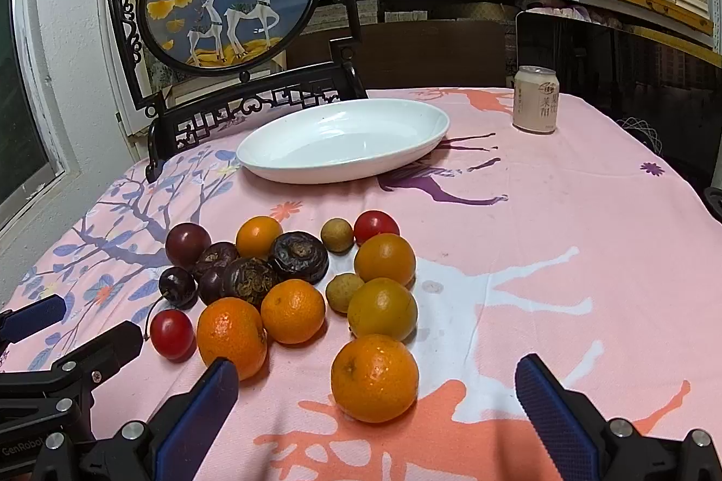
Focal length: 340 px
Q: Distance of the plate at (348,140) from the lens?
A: Roughly 412 millimeters from the viewpoint.
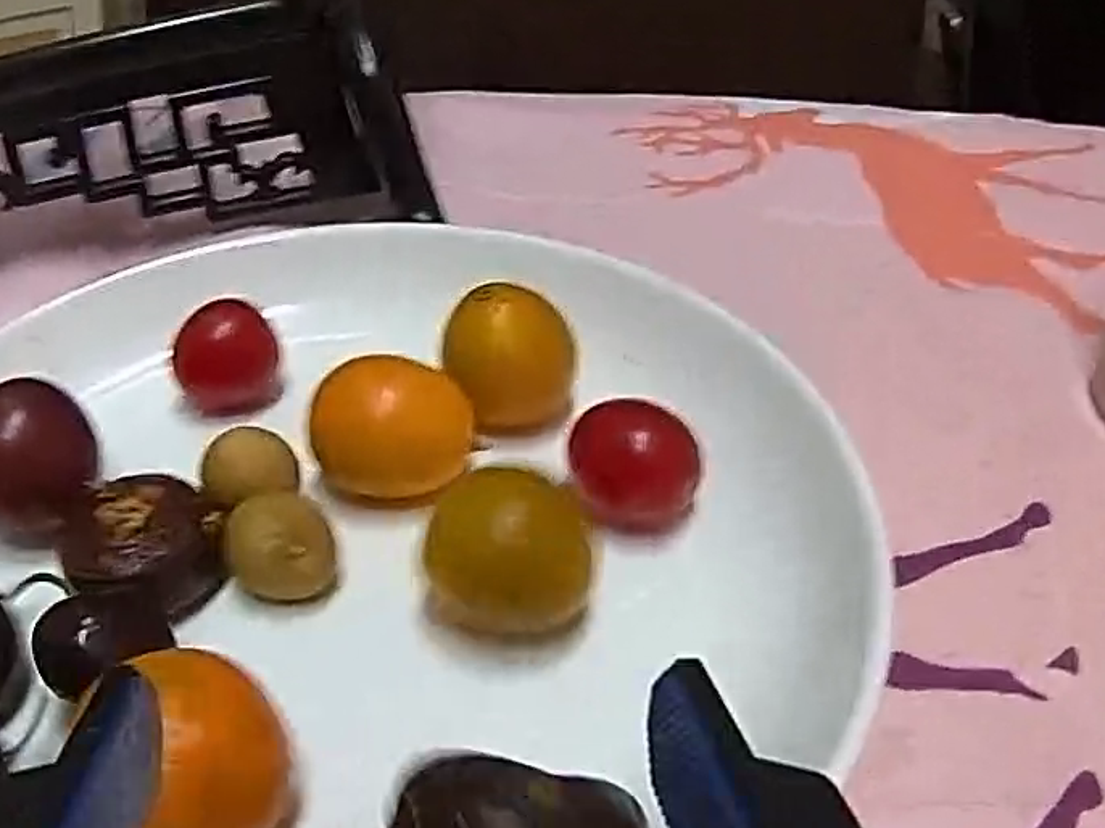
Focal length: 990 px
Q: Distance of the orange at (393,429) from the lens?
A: Roughly 233 millimeters from the viewpoint.
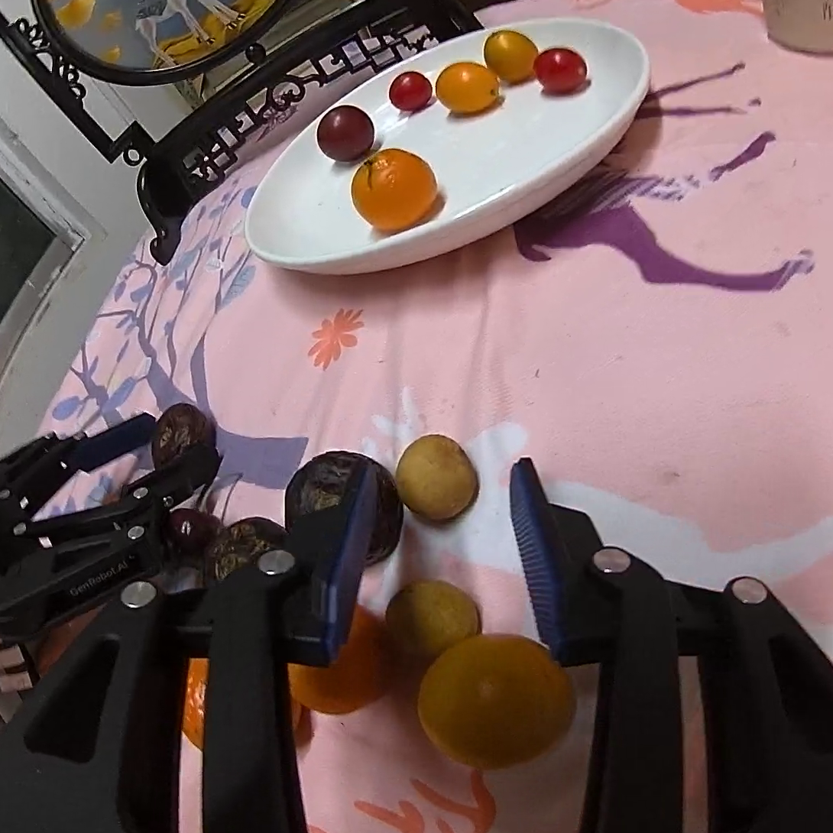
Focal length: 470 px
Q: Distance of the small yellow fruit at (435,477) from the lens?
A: Roughly 133 millimeters from the viewpoint.
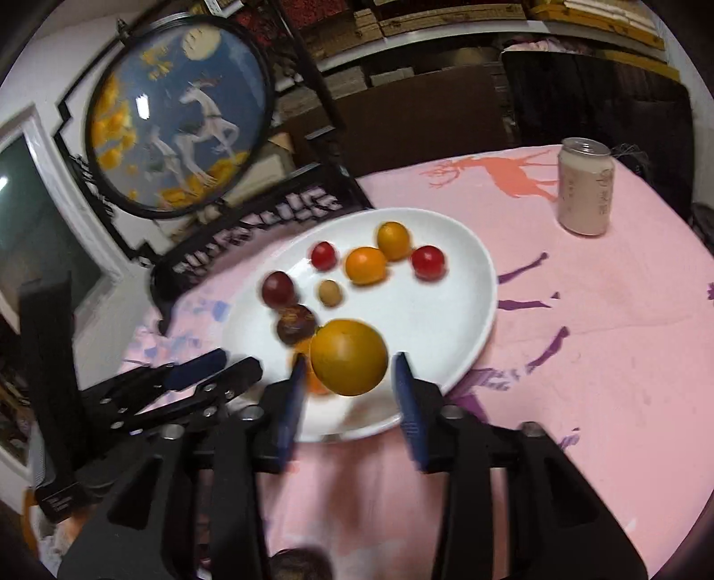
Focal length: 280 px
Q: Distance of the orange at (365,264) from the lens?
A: Roughly 247 millimeters from the viewpoint.
